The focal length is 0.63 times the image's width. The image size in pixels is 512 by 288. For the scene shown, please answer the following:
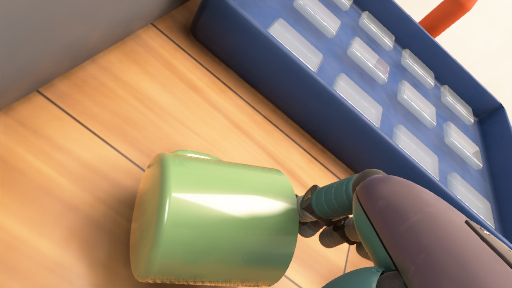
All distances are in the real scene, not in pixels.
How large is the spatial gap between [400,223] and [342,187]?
0.049 m

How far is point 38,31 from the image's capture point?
0.577ft

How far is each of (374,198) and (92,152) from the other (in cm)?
18.3

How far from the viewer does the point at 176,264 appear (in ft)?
0.522

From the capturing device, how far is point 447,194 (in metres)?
0.333

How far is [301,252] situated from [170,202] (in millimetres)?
152

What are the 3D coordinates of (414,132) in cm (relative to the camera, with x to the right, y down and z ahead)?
(23.3, -1.7, 48.4)

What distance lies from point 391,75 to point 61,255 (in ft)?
1.725

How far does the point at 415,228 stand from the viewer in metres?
0.094

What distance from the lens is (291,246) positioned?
0.183 metres

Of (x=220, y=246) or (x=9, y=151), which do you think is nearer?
(x=220, y=246)

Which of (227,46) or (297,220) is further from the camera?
(227,46)

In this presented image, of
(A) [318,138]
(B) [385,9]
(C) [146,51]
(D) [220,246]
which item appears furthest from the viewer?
(B) [385,9]

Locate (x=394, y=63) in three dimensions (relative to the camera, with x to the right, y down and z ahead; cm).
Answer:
(24.6, -14.3, 58.4)

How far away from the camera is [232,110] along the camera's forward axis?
31.2cm

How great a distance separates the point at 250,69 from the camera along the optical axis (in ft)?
1.075

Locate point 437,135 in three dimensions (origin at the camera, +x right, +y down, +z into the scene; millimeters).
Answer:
(289, -14, 524)

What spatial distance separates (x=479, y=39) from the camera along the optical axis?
204.4 centimetres

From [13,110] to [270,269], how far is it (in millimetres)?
185

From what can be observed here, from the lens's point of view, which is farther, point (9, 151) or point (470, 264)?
point (9, 151)

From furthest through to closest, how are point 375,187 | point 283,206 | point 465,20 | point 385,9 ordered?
point 465,20 > point 385,9 > point 283,206 > point 375,187

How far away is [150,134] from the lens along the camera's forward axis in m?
0.250

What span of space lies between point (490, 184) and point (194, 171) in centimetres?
55.1
